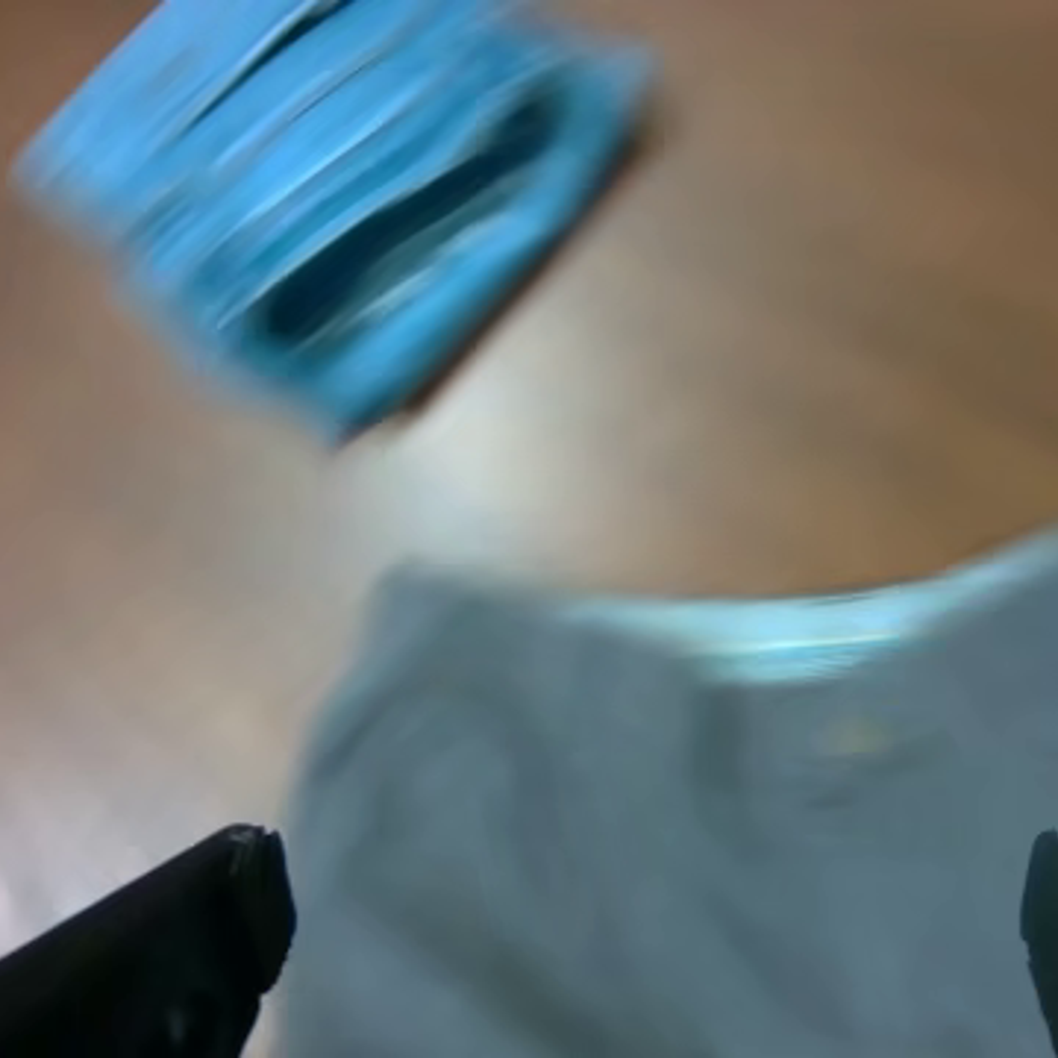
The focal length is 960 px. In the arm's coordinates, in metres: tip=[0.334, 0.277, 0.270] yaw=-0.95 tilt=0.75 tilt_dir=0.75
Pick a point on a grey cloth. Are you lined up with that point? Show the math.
Grey cloth: pixel (653, 853)
Spot straight below the gripper: (744, 847)
Error right in the picture ≈ -0.034 m
Error up in the picture ≈ -0.003 m
Picture right, in the arm's axes = (cos(yaw), sin(yaw)) = (cos(-0.95), sin(-0.95)) = (0.582, -0.813)
Picture up, in the arm's axes = (-sin(yaw), cos(yaw)) = (0.813, 0.582)
Move = error right · picture right + error up · picture up = -0.034 · (0.582, -0.813) + (-0.003) · (0.813, 0.582) = (-0.022, 0.026) m
New position = tip + move = (0.334, 0.277) + (-0.022, 0.026) = (0.312, 0.303) m
Length of the move = √((-0.022)² + 0.026²) = 0.034 m
Lined up (within 0.02 m)? 0.034 ≥ 0.02, so no
